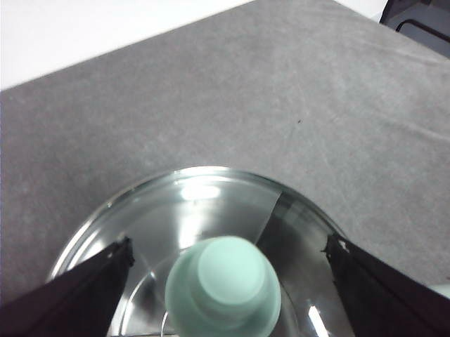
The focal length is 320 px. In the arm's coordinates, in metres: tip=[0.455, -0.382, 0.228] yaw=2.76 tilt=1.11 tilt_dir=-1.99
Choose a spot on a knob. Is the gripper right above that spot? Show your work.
Knob: pixel (223, 286)
Spot straight below the gripper: (232, 250)
Error right in the image ≈ -0.004 m
Error up in the image ≈ -0.012 m
Image right, in the arm's axes = (cos(yaw), sin(yaw)) = (cos(2.76), sin(2.76)) = (-0.928, 0.372)
Image up, in the arm's axes = (-sin(yaw), cos(yaw)) = (-0.372, -0.928)
Move = error right × image right + error up × image up = -0.004 × (-0.928, 0.372) + (-0.012) × (-0.372, -0.928) = (0.008, 0.010) m
New position = tip + move = (0.455, -0.382) + (0.008, 0.010) = (0.463, -0.372) m
Distance to move = √(0.008² + 0.010²) = 0.013 m
Lined up (within 0.02 m)? 0.013 < 0.02, so yes
